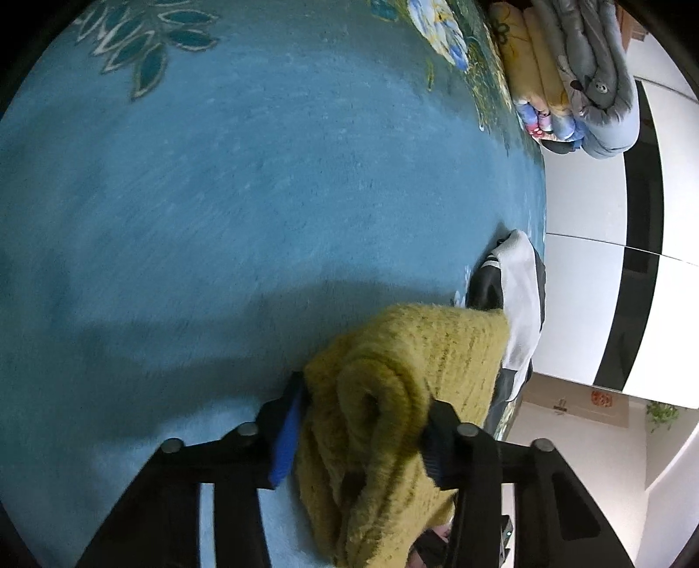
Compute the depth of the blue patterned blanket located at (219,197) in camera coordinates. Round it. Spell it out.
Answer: three inches
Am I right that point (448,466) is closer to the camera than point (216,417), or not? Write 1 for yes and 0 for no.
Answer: 1
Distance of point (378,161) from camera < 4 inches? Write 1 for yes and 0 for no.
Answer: 0
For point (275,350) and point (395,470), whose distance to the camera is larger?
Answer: point (275,350)
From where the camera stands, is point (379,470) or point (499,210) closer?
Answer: point (379,470)
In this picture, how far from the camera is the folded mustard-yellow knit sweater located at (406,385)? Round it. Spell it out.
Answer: four inches
